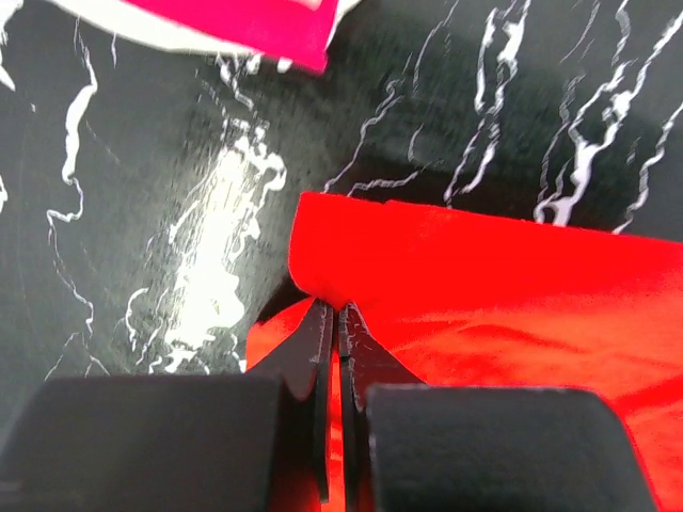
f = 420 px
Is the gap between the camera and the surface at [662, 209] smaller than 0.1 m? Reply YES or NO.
NO

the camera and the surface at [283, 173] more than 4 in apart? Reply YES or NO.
YES

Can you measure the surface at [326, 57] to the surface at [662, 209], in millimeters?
It's about 198 mm.

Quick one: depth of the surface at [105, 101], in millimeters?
I'd say 199 mm.

